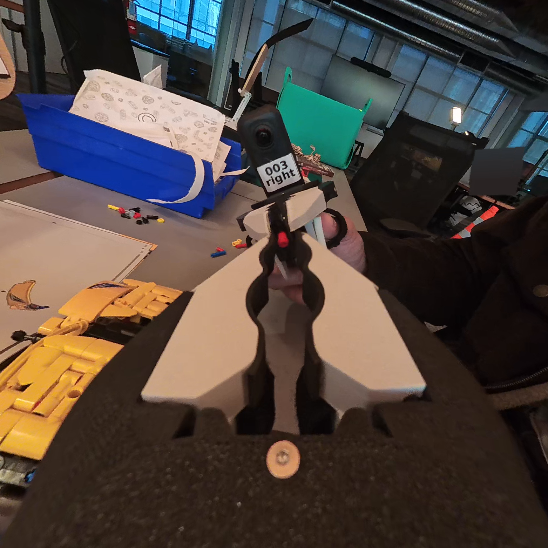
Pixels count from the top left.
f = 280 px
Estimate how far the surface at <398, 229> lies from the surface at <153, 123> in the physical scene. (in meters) My estimate is 0.716 meters.
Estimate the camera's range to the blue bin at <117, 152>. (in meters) 0.432 meters.
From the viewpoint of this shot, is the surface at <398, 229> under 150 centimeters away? yes
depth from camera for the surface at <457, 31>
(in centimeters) Approximately 409.7 centimeters.
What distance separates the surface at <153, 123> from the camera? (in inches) Roughly 20.0 inches.
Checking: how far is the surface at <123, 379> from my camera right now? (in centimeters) 7.1 centimeters, roughly.
